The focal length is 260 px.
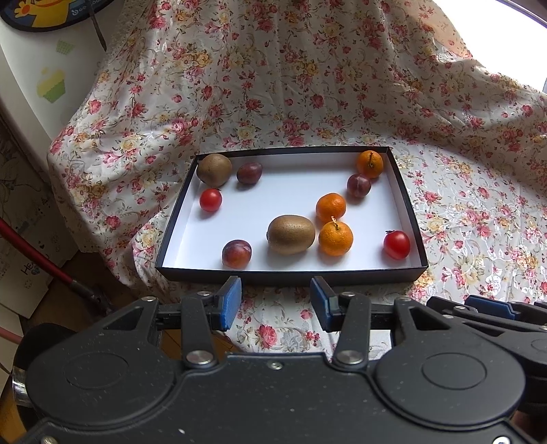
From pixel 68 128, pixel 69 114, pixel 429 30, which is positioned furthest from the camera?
pixel 69 114

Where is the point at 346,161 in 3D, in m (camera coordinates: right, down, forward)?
(0.114, -0.098, 0.395)

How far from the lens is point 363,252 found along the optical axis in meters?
0.31

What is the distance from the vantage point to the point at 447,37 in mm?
319

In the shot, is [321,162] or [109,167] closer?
[109,167]

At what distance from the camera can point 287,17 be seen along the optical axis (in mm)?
334

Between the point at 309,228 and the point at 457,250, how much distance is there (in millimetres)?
217

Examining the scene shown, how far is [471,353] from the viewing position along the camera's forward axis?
49 mm

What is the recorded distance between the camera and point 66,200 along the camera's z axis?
317 millimetres

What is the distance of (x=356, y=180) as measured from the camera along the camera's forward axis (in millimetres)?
343

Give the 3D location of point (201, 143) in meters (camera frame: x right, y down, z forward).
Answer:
(-0.136, -0.144, 0.436)

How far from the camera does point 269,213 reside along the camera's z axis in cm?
36.3

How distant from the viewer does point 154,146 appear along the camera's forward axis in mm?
337

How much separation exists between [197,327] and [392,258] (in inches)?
11.12

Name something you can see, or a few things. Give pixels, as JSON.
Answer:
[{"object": "red pole", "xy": [40, 256]}]

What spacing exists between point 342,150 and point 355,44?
0.699 ft

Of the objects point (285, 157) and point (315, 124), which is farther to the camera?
point (315, 124)

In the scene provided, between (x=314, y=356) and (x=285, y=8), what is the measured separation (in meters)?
0.48
